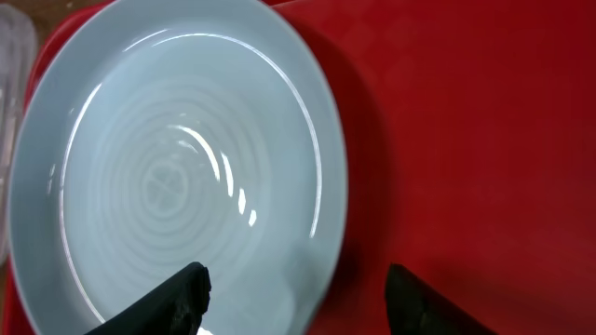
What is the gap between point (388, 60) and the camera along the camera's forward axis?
120 mm

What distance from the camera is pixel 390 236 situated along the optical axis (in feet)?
0.371

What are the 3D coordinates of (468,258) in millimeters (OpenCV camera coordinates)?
(60, 32, 104)

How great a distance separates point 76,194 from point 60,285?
0.159 feet

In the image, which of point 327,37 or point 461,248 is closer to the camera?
point 461,248

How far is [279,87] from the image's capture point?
0.406 feet

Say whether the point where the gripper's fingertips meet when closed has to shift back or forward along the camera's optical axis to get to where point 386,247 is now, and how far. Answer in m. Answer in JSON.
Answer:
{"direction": "forward", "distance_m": 0.018}

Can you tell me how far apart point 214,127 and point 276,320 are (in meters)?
0.087

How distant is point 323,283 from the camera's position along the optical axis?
0.329ft

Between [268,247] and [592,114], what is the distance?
0.121 meters

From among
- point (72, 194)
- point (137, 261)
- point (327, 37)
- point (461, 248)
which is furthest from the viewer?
point (72, 194)

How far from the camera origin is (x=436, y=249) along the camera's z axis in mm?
107

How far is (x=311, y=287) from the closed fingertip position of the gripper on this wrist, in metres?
0.015

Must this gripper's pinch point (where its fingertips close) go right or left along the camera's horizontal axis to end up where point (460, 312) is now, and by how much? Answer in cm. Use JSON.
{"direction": "right", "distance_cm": 3.5}

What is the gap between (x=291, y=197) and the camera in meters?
0.123

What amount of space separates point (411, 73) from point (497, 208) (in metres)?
0.058

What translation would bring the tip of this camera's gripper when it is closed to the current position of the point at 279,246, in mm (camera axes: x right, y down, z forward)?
(-6, -2, 29)

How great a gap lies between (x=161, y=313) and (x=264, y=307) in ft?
0.217

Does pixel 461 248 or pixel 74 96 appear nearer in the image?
pixel 461 248

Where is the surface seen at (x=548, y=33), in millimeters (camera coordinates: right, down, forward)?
(87, -46, 103)

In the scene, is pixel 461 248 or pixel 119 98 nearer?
pixel 461 248

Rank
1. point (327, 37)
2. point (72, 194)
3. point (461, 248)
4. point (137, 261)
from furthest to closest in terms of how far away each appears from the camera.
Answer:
point (72, 194), point (137, 261), point (327, 37), point (461, 248)

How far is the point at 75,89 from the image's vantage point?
162 mm

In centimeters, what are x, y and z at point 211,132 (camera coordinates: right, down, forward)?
(-3.9, -1.6, 14.1)

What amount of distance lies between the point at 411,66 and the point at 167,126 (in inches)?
4.57

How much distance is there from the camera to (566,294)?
9.4 cm

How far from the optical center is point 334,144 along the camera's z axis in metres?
0.106
